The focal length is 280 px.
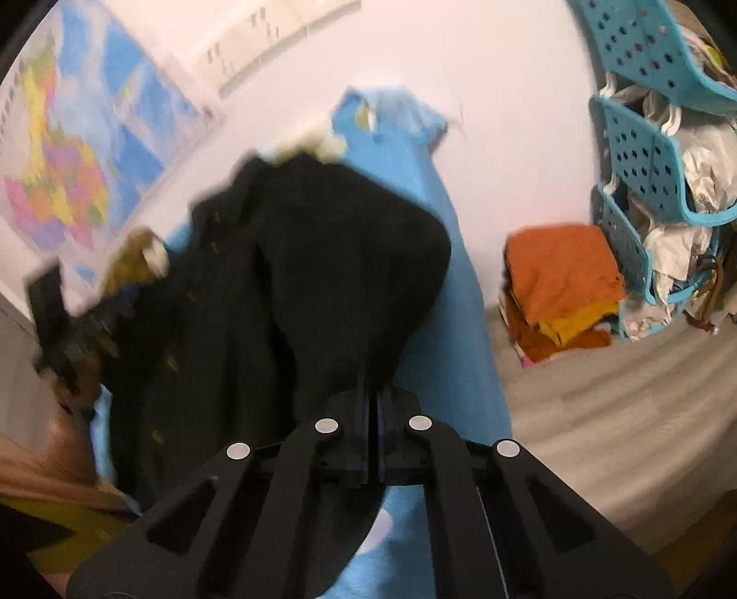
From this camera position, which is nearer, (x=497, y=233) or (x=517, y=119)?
(x=517, y=119)

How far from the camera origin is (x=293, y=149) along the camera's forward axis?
403mm

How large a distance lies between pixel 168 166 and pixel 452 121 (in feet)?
1.723

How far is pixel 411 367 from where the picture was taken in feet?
0.470

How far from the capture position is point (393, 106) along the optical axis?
1.107 feet

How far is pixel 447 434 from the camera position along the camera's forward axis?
0.228ft

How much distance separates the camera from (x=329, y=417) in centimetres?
8.3

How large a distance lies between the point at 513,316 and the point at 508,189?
0.318 metres

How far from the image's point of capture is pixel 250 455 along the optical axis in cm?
6.2

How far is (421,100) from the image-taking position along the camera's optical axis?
0.352 m

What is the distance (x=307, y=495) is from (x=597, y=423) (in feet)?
2.992

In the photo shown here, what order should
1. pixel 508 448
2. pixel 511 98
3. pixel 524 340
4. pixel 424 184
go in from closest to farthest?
1. pixel 508 448
2. pixel 424 184
3. pixel 511 98
4. pixel 524 340

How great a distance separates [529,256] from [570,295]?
0.128 metres

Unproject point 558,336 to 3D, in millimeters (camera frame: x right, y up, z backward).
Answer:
(429, -84, -532)

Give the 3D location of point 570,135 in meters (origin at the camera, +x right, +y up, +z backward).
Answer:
(0.382, 0.308, -0.365)

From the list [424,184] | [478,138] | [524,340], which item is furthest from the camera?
[524,340]

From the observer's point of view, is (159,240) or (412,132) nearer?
(412,132)

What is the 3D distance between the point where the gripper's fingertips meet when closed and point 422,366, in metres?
0.029

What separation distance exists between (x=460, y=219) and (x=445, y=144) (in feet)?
0.579

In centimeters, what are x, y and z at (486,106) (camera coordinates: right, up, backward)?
(19.2, 31.3, -35.3)

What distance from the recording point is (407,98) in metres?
0.337

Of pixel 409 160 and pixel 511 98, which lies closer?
pixel 409 160

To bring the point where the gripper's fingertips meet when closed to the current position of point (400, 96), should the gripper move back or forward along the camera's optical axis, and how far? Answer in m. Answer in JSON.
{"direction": "forward", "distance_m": 0.205}

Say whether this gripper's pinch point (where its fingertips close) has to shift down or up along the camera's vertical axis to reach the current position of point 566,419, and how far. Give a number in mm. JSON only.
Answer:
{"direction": "down", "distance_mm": 313}

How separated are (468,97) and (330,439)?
18.92 inches

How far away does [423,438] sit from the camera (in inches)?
2.73

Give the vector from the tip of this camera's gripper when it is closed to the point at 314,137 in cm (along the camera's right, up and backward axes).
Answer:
(-8.5, 29.0, -25.9)
